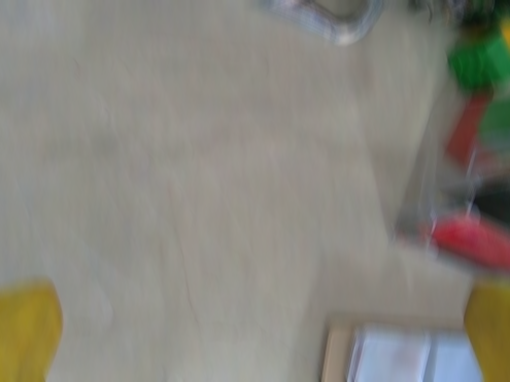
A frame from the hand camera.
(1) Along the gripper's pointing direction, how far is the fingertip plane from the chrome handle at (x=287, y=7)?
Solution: Something like 18.0 cm.
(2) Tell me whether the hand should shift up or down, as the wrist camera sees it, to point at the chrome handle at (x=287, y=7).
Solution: Up, in its own frame.
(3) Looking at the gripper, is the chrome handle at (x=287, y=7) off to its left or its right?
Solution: Right, judging by the image.
